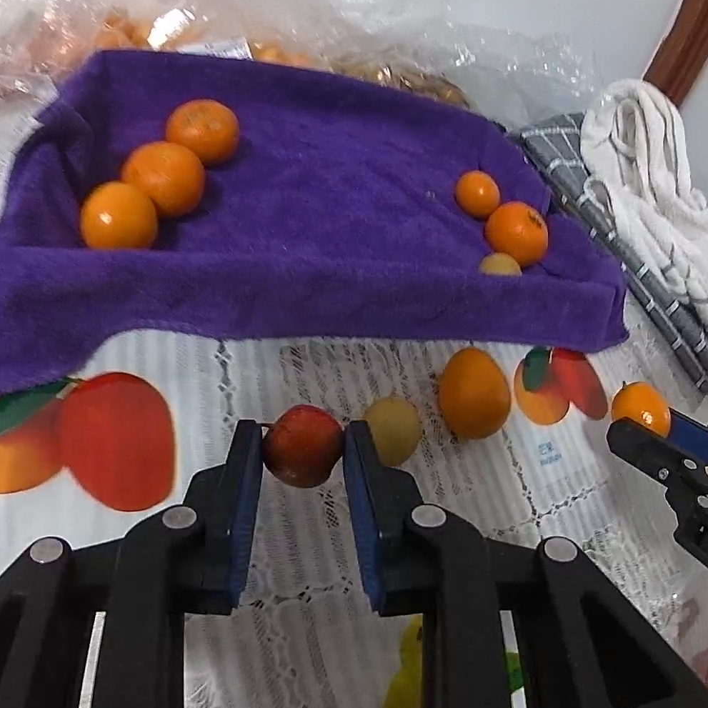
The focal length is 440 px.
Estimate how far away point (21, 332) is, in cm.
12.7
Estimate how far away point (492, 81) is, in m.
0.377
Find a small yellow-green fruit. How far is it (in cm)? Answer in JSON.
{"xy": [394, 429], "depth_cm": 15.0}
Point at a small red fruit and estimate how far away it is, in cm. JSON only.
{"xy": [303, 445], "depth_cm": 11.4}
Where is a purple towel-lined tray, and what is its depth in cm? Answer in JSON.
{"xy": [308, 284], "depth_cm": 16.4}
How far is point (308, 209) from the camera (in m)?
0.234
